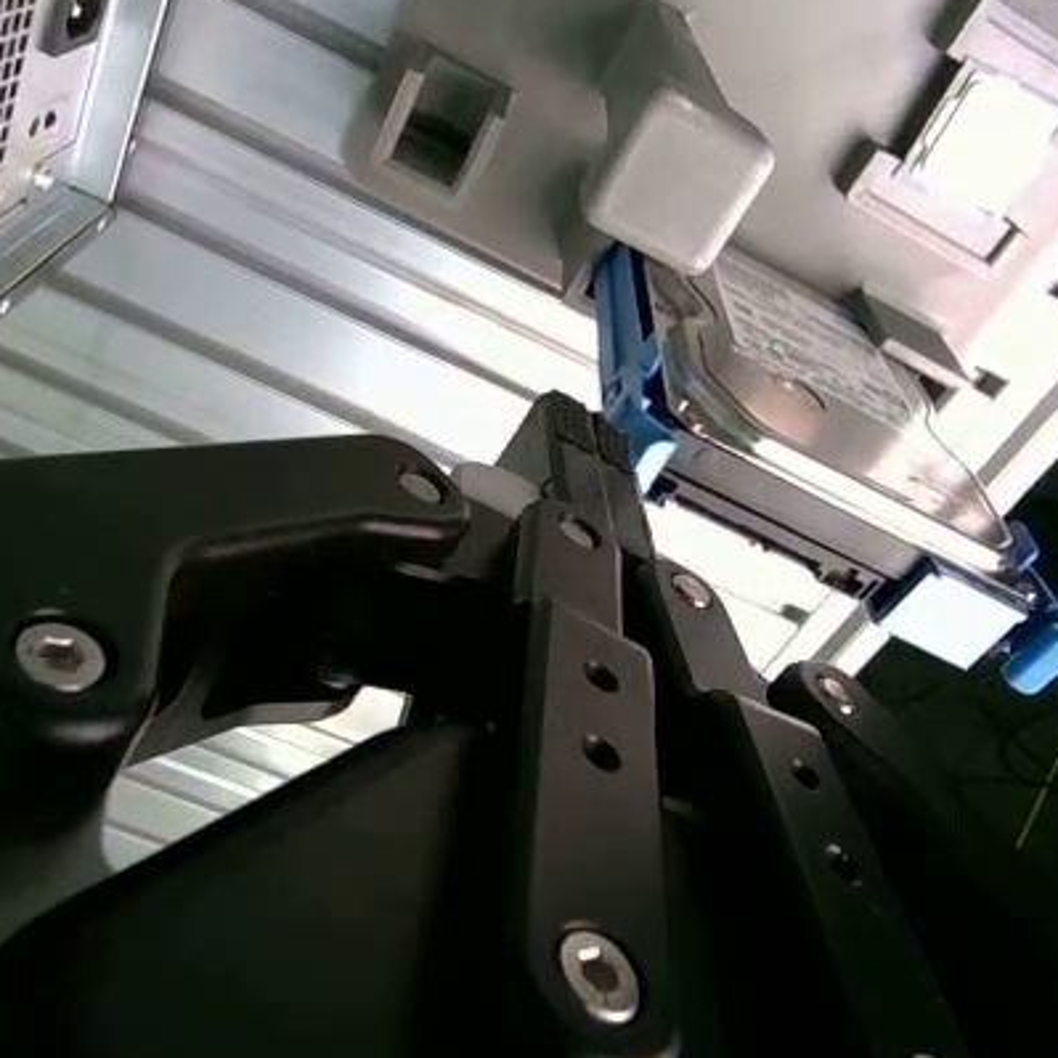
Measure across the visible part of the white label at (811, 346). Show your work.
True size ≈ 6.1 cm
Opposite edges: (721, 292), (910, 405)
Apparent size = √((910 − 721)² + (405 − 292)²) = 220 px
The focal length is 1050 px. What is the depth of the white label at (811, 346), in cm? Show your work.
Distance = focal length × true size / apparent size = 1050 × 6.1 / 220 = 29.1 cm
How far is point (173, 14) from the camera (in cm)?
32.1
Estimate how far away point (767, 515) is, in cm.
22.9
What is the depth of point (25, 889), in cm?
6.8
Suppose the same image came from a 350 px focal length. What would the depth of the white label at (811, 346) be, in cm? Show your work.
Distance = focal length × true size / apparent size = 350 × 6.1 / 220 = 9.7 cm
